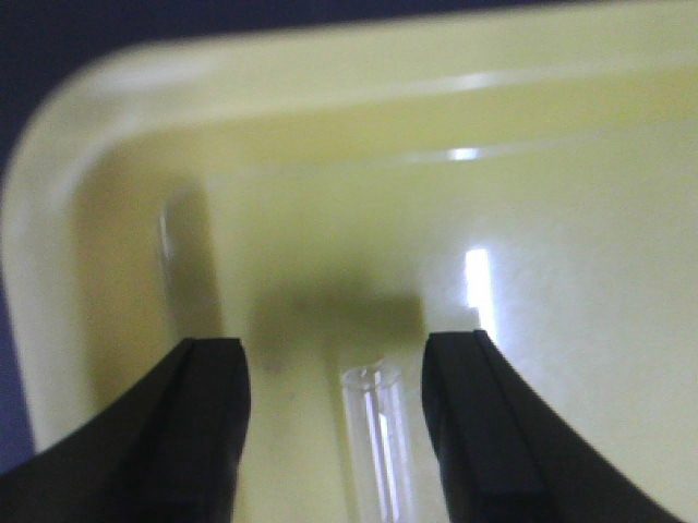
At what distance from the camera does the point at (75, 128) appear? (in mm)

approximately 113 millimetres

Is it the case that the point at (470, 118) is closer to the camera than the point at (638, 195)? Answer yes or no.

yes

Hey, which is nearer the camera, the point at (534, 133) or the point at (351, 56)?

the point at (351, 56)

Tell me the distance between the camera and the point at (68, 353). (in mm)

approximately 117 millimetres

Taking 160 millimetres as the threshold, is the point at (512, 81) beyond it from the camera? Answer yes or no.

no

